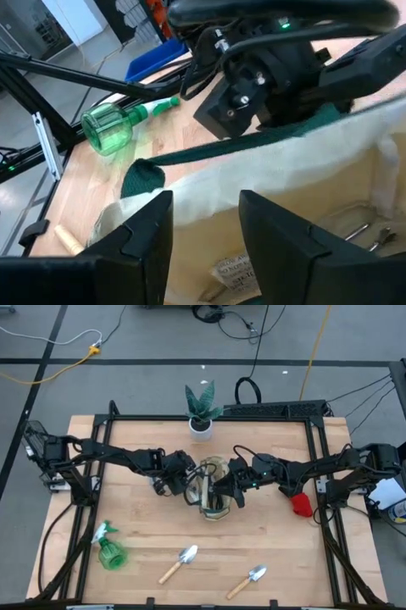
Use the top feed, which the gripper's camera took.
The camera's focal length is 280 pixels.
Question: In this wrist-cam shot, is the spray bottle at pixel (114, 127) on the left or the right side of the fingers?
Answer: left

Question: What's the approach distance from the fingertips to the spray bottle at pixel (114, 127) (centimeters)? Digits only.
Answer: 36.7

